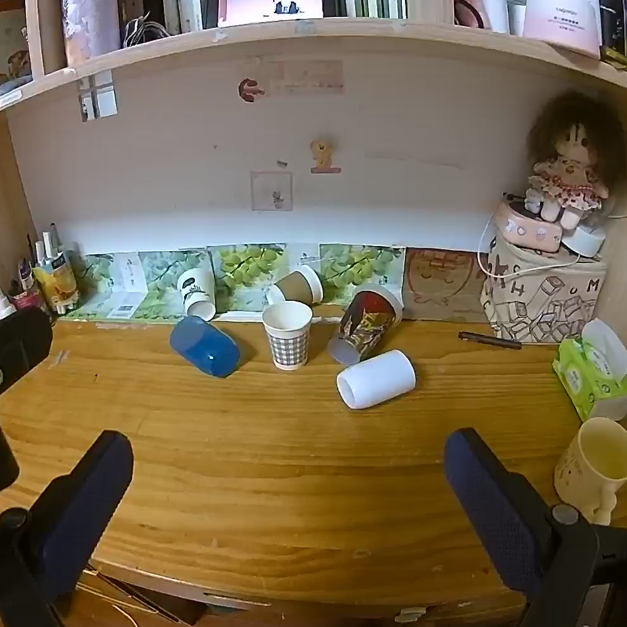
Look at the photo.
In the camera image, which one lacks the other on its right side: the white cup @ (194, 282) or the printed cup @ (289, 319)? the printed cup
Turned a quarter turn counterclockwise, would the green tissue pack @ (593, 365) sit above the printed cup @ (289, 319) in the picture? yes
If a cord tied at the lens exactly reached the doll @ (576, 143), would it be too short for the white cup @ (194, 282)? yes
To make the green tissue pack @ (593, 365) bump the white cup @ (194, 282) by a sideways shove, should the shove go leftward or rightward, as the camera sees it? leftward
